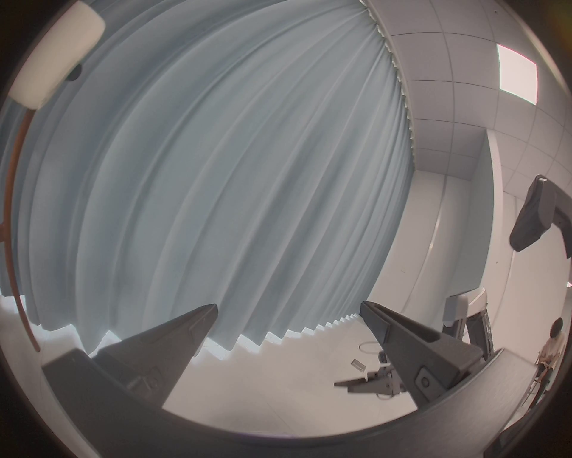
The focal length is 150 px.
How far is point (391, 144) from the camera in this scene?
1.109 metres

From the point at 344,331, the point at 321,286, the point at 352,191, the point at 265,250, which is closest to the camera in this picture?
the point at 265,250

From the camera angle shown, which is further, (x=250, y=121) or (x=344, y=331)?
(x=344, y=331)

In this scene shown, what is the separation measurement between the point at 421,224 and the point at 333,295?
81.07 inches

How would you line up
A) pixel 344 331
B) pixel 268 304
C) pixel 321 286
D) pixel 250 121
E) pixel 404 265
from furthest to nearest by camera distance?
pixel 404 265 > pixel 344 331 > pixel 321 286 > pixel 268 304 > pixel 250 121

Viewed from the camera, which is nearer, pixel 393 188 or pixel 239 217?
pixel 239 217

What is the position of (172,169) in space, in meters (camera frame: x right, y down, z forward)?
(-0.299, -0.160, 0.333)

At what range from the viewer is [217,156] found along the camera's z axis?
1.191 feet

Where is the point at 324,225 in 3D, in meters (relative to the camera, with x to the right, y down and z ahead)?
(0.187, -0.022, 0.737)

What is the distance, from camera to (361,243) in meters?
1.224

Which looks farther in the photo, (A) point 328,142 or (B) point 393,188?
(B) point 393,188

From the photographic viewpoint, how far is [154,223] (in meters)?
0.330

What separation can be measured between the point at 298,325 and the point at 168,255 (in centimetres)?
99.5

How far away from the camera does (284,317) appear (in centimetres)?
87.3

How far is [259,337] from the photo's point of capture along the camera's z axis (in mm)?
715

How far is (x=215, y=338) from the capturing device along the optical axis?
583 millimetres

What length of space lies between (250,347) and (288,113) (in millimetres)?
1114

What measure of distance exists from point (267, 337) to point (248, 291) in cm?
51.2

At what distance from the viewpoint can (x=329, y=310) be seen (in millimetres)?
1275

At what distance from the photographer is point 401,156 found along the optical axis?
4.738ft

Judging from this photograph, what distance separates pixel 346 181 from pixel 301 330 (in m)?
1.068

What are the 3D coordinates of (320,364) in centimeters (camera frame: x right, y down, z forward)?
(21.6, 85.6, 77.4)

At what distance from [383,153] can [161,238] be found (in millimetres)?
1499
